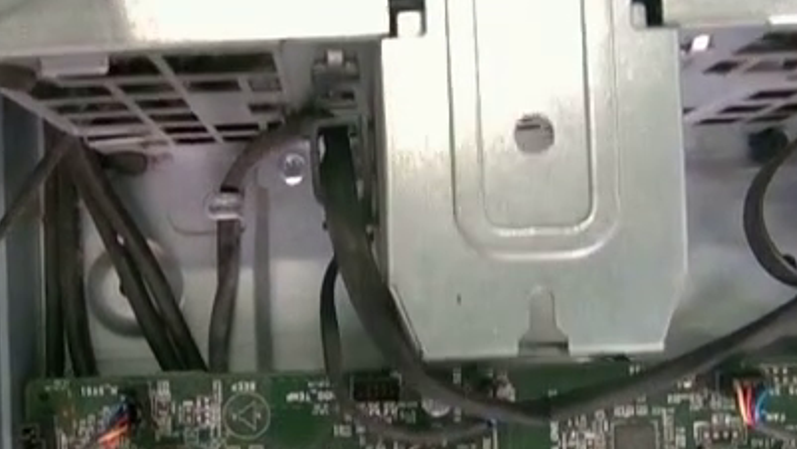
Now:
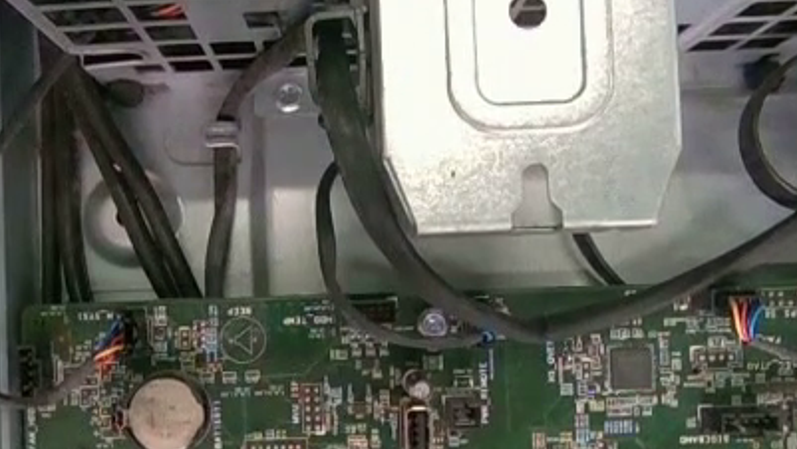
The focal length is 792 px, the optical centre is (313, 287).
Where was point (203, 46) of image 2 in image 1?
[207, 127]
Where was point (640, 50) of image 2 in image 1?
[648, 174]
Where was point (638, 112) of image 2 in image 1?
[646, 237]
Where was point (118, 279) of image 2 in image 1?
[121, 348]
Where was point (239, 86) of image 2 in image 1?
[242, 161]
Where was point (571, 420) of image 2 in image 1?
out of view
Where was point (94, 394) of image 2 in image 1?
out of view
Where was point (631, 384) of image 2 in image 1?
out of view
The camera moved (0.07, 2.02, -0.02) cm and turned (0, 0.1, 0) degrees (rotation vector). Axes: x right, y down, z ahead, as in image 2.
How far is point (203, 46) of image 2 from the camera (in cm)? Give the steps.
Match in image 1: (207, 127)
Lens distortion: small
Without the rotation = (207, 127) rotated by (0, -0.1, 0) degrees = (206, 127)
Parallax in y = 127 − 46 = 81 px
Pixels from centre = 127 − 287 = -160 px
Depth = (focal length × move down − pixels from centre × move ahead) ÷ parallax = (792 × 2.02 − (-160) × (-0.02)) ÷ 81 = (1599.84 − 3.2) ÷ 81 = 1596.64 ÷ 81 = 19.7 cm
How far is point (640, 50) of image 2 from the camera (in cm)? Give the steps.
Match in image 1: (648, 174)
Lens distortion: small
Without the rotation = (648, 174) rotated by (0, -0.1, 0) degrees = (646, 174)
Parallax in y = 174 − 50 = 124 px
Pixels from centre = 174 − 287 = -113 px
Depth = (focal length × move down − pixels from centre × move ahead) ÷ parallax = (792 × 2.02 − (-113) × (-0.02)) ÷ 124 = (1599.84 − 2.26) ÷ 124 = 1597.58 ÷ 124 = 12.9 cm
